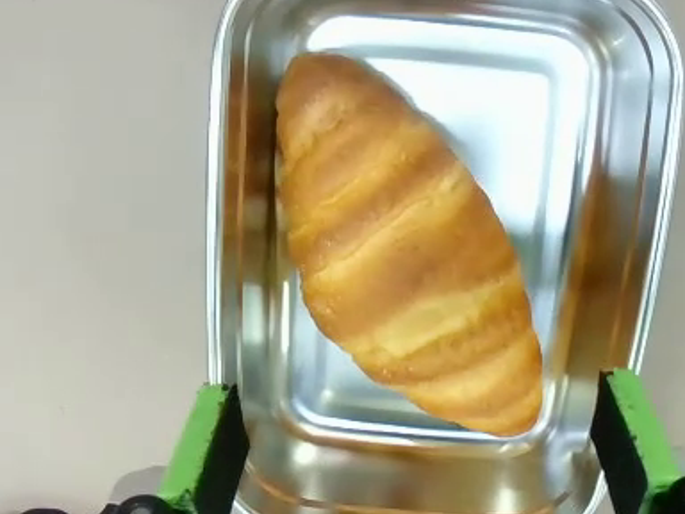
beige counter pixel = column 27, row 170
